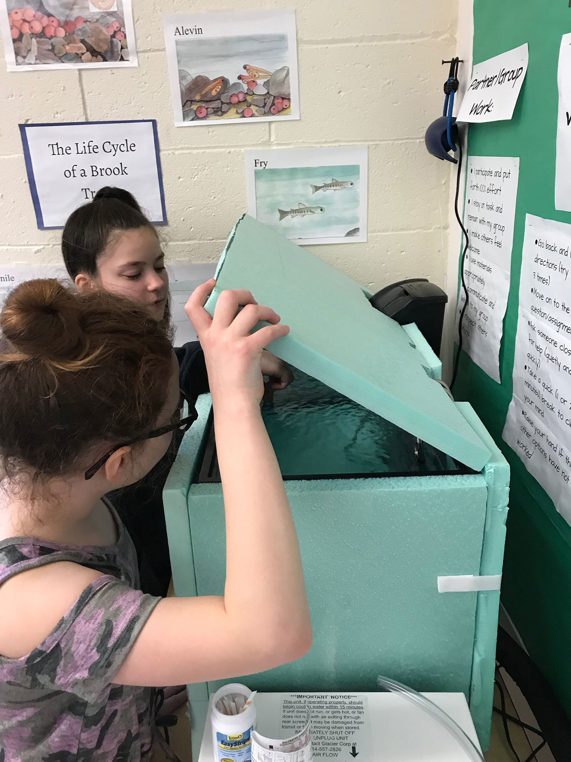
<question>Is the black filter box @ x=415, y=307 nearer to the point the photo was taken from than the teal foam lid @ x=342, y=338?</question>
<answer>Nope.</answer>
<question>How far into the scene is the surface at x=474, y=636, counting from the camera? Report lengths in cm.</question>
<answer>92</answer>
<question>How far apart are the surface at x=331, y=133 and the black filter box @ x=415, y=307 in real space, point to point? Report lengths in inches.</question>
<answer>16</answer>
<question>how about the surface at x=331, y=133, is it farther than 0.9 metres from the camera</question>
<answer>Yep.</answer>
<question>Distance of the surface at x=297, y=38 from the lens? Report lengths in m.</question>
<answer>1.34</answer>
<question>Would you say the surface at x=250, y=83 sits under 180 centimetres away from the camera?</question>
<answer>Yep.</answer>
